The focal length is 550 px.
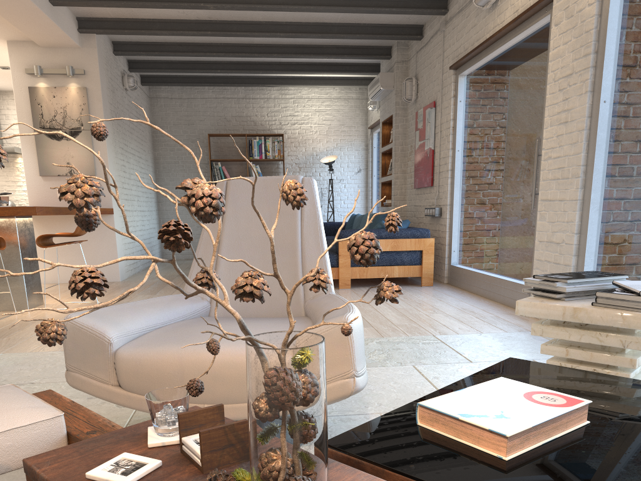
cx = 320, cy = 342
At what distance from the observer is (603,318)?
74.2 inches

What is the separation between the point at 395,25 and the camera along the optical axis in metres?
6.64

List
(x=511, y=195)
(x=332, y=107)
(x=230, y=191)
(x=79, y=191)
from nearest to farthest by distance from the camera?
1. (x=79, y=191)
2. (x=230, y=191)
3. (x=511, y=195)
4. (x=332, y=107)

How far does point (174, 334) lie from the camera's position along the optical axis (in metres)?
1.93

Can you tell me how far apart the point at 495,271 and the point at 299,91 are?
6.40 meters

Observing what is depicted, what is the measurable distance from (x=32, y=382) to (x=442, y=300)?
11.9 ft

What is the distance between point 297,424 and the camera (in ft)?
2.52

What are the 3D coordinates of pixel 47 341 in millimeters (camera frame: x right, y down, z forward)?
(-300, -1, 598)

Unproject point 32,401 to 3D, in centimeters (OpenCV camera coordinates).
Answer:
(-70, 14, 133)

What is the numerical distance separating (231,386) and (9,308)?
4.15m

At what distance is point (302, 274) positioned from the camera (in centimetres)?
230

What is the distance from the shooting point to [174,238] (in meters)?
0.66

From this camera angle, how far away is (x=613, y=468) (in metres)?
1.07

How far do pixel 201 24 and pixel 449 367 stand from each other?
5.61 m

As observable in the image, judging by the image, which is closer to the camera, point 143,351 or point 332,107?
point 143,351

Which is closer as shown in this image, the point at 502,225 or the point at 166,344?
the point at 166,344

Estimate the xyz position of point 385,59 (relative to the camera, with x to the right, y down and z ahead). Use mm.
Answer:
(946, -4084, 7894)

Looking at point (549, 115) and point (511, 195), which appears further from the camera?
point (511, 195)

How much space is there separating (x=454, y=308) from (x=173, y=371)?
11.4 feet

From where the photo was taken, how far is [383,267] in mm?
6048

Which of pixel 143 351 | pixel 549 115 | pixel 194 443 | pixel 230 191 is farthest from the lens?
pixel 549 115

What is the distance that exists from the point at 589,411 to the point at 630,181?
2520mm

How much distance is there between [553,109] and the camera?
154 inches
